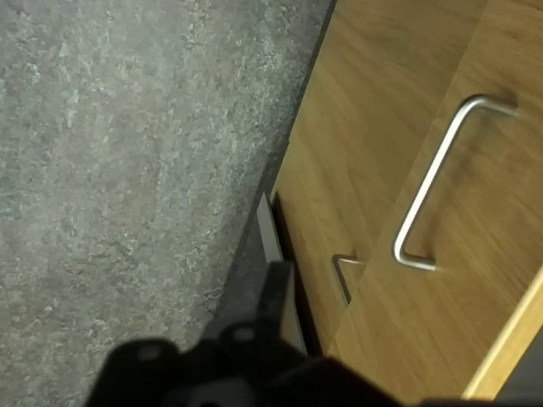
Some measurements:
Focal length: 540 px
### depth from camera for the surface at (138, 257)
The camera is separated from the surface at (138, 257) by 1166 millimeters.

### depth from camera for the surface at (137, 183)
The camera is separated from the surface at (137, 183) by 1080 millimeters.

### depth from camera for the surface at (94, 360)
The camera is separated from the surface at (94, 360) by 1292 millimeters.

### depth from camera for the surface at (57, 79)
The camera is separated from the surface at (57, 79) by 966 millimeters.

### depth from camera for the surface at (391, 203)
The camera is separated from the surface at (391, 203) by 518 millimeters.

